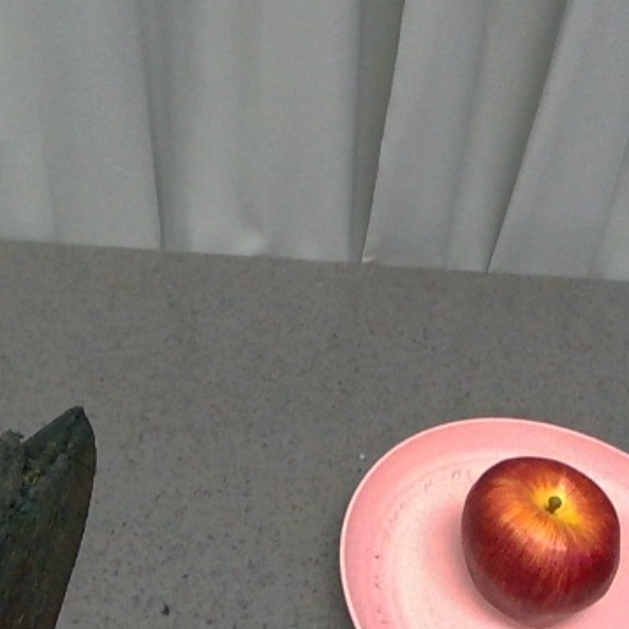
* **gripper translation to the apple:** Right by 3.9 inches, then down by 7.8 inches, then forward by 6.6 inches.
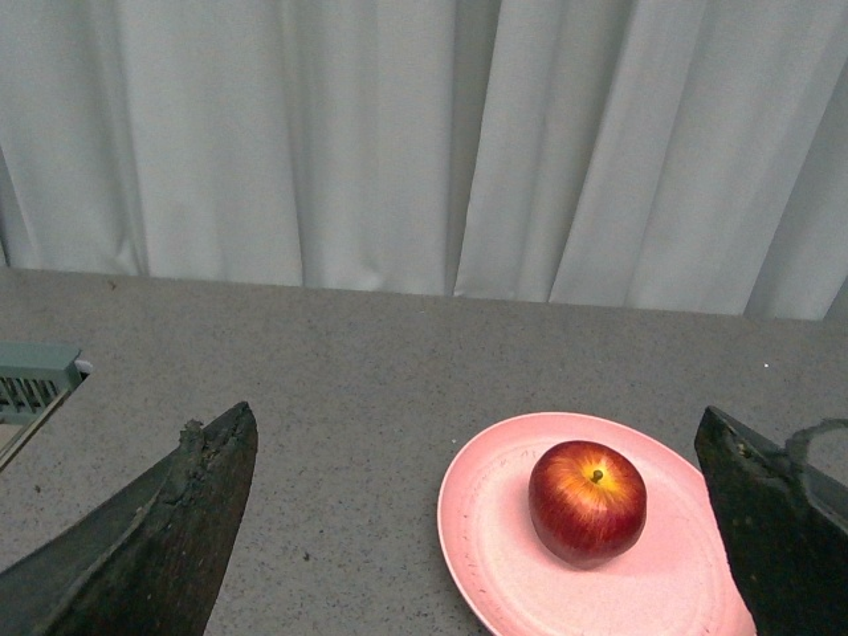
* **gripper translation to the plate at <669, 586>:** Right by 6.4 inches, then down by 10.7 inches, then forward by 5.7 inches.
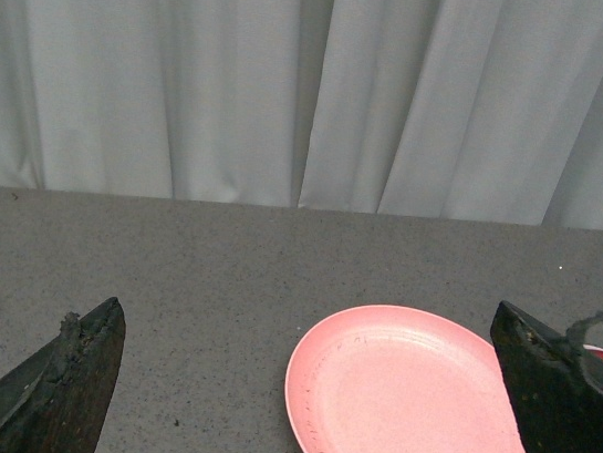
* **gripper translation to the plate at <398, 404>:** Right by 4.4 inches, then down by 10.5 inches, then forward by 7.4 inches.
